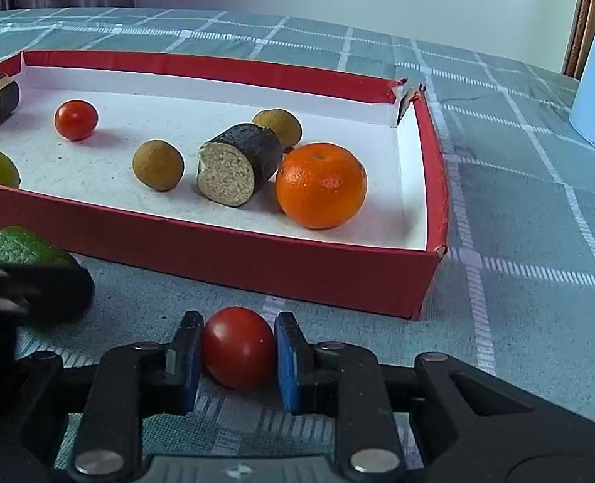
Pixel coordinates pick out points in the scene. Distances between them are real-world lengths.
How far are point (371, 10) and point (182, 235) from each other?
105.1 centimetres

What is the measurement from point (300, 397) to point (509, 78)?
0.544 metres

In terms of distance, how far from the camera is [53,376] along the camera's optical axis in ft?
0.254

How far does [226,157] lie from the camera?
221 mm

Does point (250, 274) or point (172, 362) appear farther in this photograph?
point (250, 274)

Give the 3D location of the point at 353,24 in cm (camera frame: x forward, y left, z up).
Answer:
(107.0, -15.1, 53.2)

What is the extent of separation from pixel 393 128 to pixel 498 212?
0.104 meters

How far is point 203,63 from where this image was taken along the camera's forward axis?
0.321m

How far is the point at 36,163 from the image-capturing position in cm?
24.5

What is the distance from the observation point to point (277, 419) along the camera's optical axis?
0.472 feet

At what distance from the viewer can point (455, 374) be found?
8.7 centimetres

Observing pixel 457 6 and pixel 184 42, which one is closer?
pixel 184 42

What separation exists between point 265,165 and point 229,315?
0.364 ft

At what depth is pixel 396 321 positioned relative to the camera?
18.7 cm

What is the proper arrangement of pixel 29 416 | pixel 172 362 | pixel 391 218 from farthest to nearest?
pixel 391 218, pixel 172 362, pixel 29 416

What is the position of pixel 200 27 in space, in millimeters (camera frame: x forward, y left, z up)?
(530, 116, 265)

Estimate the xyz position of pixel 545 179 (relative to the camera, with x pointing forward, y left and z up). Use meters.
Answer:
(0.307, -0.182, 0.042)

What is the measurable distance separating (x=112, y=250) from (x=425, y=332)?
5.23 inches

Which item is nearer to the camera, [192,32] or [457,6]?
[192,32]

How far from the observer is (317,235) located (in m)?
0.224

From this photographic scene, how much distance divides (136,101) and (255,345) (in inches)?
10.05

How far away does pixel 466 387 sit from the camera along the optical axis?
8.5 cm

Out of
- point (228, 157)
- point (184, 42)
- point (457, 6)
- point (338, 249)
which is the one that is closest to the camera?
point (338, 249)
